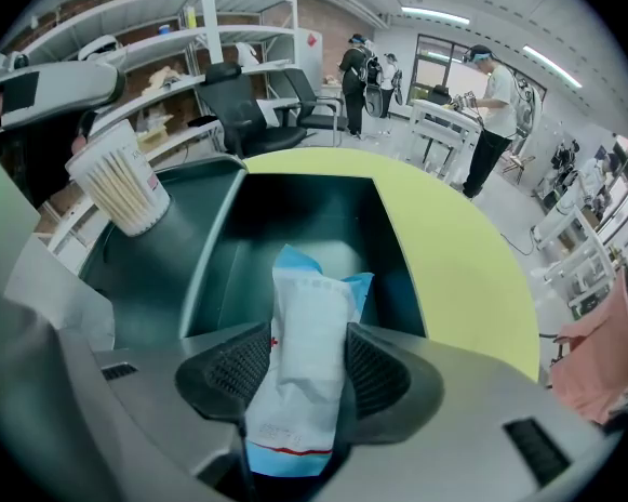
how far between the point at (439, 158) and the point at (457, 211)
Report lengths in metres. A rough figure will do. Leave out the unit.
2.48
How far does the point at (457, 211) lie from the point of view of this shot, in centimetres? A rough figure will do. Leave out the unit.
23
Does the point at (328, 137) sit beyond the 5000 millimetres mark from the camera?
Nope.
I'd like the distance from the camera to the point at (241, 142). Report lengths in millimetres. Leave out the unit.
994
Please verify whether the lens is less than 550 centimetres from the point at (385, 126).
Yep.
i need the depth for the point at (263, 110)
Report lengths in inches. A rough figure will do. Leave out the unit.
58
